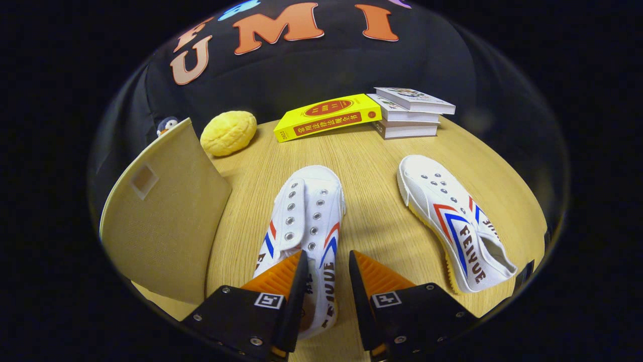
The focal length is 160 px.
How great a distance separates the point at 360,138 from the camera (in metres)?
0.370

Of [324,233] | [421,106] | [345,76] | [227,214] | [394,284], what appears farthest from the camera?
[345,76]

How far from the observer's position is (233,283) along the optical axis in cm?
13.9

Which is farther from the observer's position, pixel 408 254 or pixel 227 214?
pixel 227 214

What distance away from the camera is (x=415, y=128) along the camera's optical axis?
0.339 metres

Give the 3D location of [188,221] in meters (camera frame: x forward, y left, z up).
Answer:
(0.146, 0.171, -0.048)

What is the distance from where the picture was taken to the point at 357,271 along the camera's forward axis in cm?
10.5

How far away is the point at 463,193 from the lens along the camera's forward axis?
148mm

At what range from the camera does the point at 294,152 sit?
354 mm

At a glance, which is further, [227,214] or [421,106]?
[421,106]

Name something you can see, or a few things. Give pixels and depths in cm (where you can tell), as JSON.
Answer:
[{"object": "yellow book", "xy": [328, 116], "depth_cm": 34.8}, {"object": "round table", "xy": [371, 166], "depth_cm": 27.6}, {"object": "yellow bun-shaped plush", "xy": [228, 131], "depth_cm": 34.1}, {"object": "beige fabric storage box", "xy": [165, 221]}]

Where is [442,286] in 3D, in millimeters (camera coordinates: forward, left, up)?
(108, -122, -119)

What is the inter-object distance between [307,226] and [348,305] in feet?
0.333

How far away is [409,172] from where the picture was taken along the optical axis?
19.8 centimetres

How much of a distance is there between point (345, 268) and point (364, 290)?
74 millimetres

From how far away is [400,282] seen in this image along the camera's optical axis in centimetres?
8.3

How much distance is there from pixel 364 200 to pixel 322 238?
9.7 cm

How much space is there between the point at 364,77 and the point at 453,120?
0.504m
